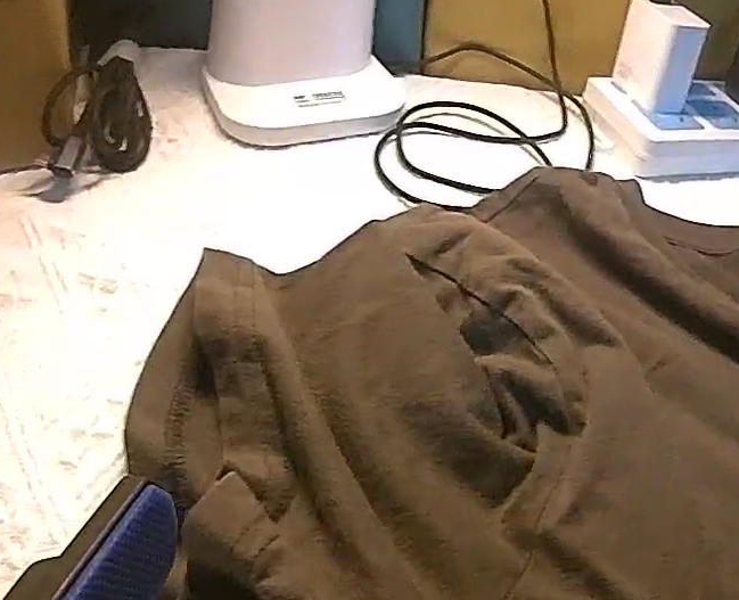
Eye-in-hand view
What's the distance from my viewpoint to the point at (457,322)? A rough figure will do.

23 cm

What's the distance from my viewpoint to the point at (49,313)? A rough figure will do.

25 cm

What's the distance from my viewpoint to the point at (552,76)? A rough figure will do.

41 cm

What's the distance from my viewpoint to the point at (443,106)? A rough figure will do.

38 cm

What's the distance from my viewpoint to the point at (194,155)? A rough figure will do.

33 cm

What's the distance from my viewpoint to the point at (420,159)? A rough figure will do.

34 cm

